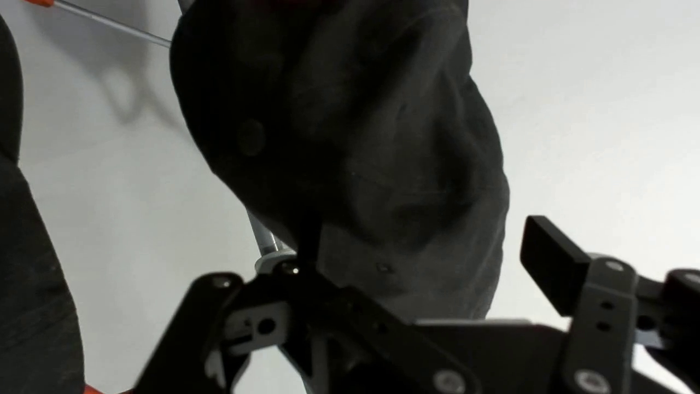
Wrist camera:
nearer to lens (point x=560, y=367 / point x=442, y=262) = point x=560, y=367
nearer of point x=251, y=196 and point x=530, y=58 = point x=251, y=196
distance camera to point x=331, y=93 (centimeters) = 15.3
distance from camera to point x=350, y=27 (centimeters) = 15.5
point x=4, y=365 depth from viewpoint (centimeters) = 19.7
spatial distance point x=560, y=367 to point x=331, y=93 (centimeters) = 11.6
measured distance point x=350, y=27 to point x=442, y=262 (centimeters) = 10.1
